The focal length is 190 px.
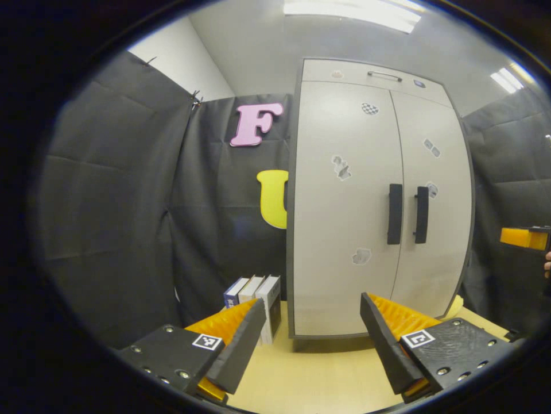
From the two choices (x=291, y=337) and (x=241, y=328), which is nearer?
(x=241, y=328)

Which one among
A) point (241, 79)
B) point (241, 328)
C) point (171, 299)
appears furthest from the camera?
point (241, 79)

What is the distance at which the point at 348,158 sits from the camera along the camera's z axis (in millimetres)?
376

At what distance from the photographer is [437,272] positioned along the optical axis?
1.058 feet

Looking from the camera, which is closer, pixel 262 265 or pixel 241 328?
pixel 241 328

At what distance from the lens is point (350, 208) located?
375 millimetres

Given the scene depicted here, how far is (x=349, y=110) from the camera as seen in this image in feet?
1.23

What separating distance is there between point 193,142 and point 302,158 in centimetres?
82.1

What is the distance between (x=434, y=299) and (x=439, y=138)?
0.55 m

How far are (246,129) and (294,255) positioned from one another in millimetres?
853

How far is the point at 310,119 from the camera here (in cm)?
39.1

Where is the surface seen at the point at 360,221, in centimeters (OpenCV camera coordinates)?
(18.5, 3.7, 37.1)

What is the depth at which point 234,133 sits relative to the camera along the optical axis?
3.131 feet

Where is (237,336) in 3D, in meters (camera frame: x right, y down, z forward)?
(-0.028, 0.086, 0.083)

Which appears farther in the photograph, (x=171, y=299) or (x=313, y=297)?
(x=171, y=299)

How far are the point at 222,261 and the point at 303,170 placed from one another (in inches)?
29.40

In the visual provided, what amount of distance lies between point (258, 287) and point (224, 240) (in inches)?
17.43

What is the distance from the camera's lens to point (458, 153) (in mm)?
307

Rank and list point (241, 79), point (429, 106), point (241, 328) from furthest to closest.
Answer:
point (241, 79)
point (429, 106)
point (241, 328)

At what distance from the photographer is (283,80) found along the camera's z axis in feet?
5.82

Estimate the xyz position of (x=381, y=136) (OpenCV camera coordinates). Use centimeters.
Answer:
(24.8, -19.9, 36.0)

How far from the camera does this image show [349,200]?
37.6 cm

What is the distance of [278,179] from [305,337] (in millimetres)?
752
